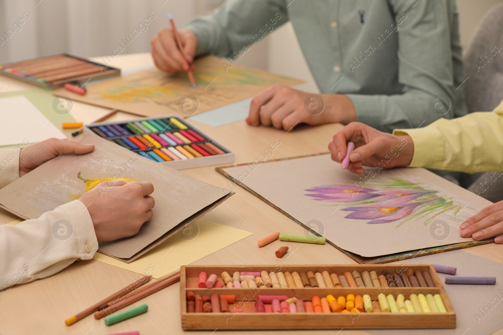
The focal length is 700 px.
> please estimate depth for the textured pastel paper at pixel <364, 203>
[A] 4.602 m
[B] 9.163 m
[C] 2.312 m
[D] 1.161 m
D
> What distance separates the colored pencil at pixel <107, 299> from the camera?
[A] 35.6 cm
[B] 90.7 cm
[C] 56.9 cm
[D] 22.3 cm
B
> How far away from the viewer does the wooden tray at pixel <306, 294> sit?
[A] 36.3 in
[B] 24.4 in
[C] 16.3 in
A
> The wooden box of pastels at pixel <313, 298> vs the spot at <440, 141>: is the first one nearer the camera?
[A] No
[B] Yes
B
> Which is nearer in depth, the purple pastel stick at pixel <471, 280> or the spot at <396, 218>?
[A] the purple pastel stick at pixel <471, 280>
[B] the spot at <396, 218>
A
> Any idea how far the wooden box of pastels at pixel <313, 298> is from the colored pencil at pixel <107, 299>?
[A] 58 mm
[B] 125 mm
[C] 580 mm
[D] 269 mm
D
